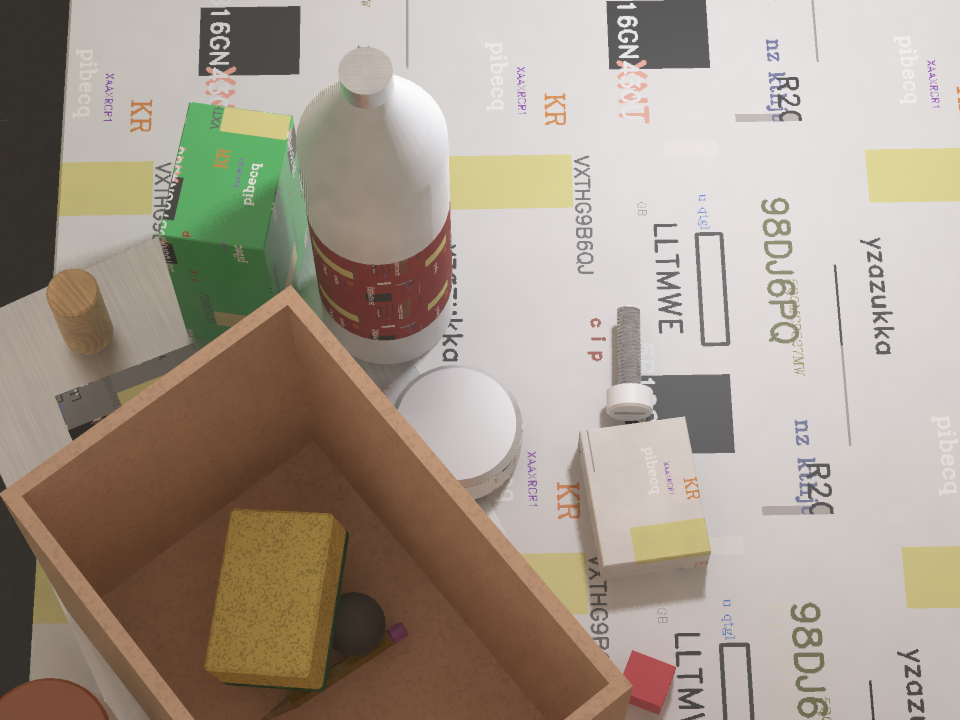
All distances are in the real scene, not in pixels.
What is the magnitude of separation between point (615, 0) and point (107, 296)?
41.7 cm

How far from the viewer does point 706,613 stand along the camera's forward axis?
1469 millimetres

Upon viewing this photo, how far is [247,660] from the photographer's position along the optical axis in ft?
4.536

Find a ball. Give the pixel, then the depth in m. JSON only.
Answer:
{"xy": [358, 624], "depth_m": 1.417}

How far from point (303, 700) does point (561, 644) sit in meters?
0.237

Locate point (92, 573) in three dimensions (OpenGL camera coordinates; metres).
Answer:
(-0.239, -0.132, -1.426)

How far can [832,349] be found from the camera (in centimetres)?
153.9

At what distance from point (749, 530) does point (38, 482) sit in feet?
1.552

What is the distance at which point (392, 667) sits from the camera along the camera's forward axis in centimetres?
145.1

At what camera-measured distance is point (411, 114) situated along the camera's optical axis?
4.268 ft

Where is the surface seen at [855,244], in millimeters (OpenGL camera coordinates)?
(255, 78, -1569)

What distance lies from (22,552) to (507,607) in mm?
1141

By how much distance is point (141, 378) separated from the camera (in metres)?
1.454

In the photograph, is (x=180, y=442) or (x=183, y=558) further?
(x=183, y=558)

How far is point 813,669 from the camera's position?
145.5cm

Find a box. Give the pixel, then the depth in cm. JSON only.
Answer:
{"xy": [643, 498], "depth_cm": 146.9}

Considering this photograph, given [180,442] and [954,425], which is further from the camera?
[954,425]

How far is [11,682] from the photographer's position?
2.303 meters
